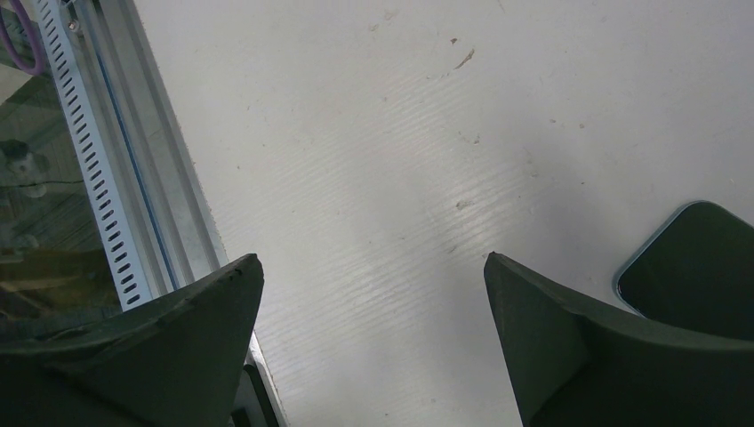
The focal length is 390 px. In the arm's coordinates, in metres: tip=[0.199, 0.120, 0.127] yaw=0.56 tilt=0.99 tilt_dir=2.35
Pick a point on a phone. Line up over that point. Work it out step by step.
Phone: at (684, 282)
Going straight down, the gripper lands at: (433, 255)
Gap right in the picture ≈ 0.143 m
Gap up in the picture ≈ -0.015 m
Picture right, in the arm's axes = (cos(yaw), sin(yaw)) = (cos(0.56), sin(0.56)) = (0.847, 0.531)
Picture up, in the arm's axes = (-sin(yaw), cos(yaw)) = (-0.531, 0.847)
Move = gap right × picture right + gap up × picture up = 0.143 × (0.847, 0.531) + (-0.015) × (-0.531, 0.847) = (0.129, 0.063) m
Goal = tip + move = (0.199, 0.120) + (0.129, 0.063) = (0.328, 0.183) m
Distance to move = √(0.129² + 0.063²) = 0.144 m
Lined up already (within 0.02 m)? 0.144 ≥ 0.02, so no
